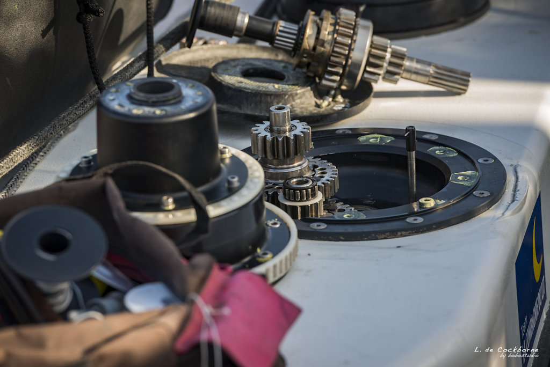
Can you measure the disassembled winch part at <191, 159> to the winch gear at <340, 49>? I get 14.4 inches.
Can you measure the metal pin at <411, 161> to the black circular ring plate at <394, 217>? I get 3.3 inches.
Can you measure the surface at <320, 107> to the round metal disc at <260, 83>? I get 2.8 inches.
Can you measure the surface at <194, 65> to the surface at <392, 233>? I get 17.5 inches.
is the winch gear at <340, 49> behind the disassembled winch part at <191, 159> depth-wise yes
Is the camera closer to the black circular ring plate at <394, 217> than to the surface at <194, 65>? yes
